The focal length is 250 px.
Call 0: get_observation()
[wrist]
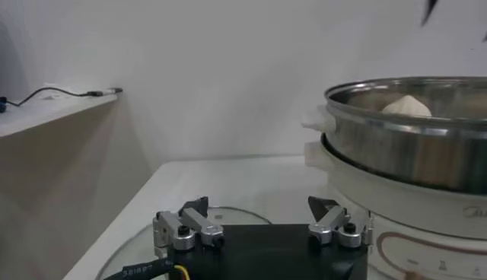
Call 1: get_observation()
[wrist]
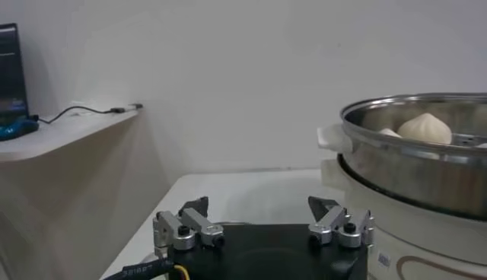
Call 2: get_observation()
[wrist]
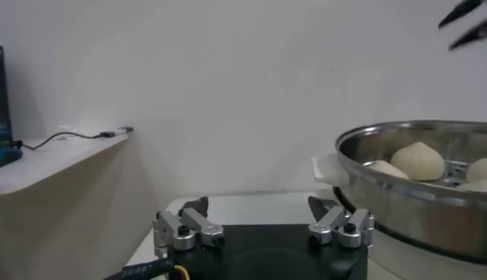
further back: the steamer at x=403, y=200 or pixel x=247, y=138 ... pixel x=247, y=138
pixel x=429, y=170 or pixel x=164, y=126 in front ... pixel x=429, y=170
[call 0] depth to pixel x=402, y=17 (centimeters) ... 57
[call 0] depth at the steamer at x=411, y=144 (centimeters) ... 24
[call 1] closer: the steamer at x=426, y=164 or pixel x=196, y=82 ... steamer at x=426, y=164
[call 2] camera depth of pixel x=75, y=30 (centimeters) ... 64
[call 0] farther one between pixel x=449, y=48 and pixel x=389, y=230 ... pixel x=449, y=48
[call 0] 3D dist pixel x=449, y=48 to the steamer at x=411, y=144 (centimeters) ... 52
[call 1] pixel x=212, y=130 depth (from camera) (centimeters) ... 71
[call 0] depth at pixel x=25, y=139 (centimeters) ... 75
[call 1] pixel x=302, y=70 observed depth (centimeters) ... 62
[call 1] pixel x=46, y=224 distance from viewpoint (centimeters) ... 90
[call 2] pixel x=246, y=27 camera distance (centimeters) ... 60
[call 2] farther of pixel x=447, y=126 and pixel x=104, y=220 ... pixel x=104, y=220
